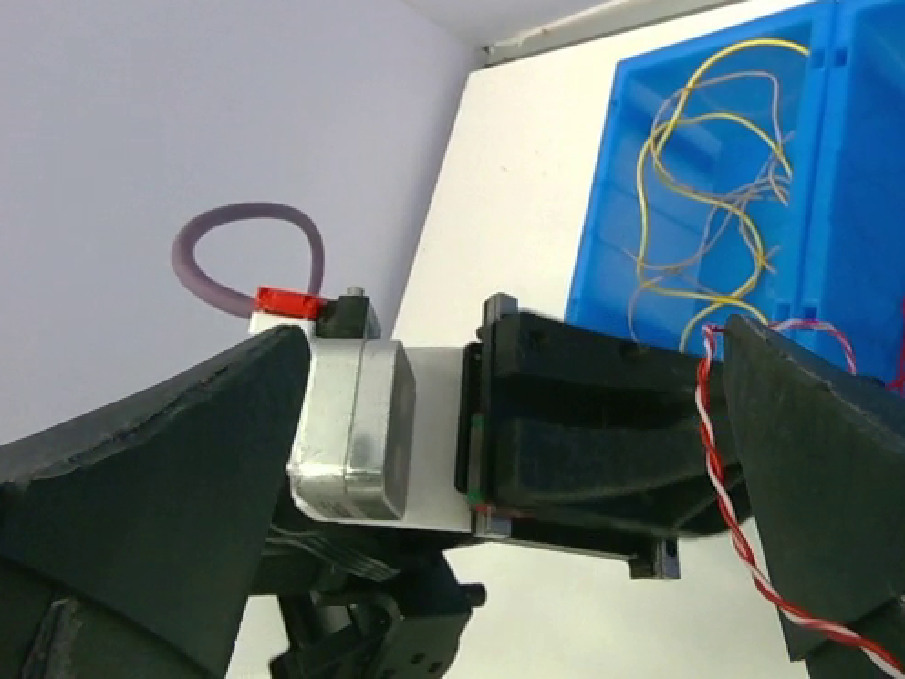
To reach the blue bin seen at (719, 157), the hand has to go right.
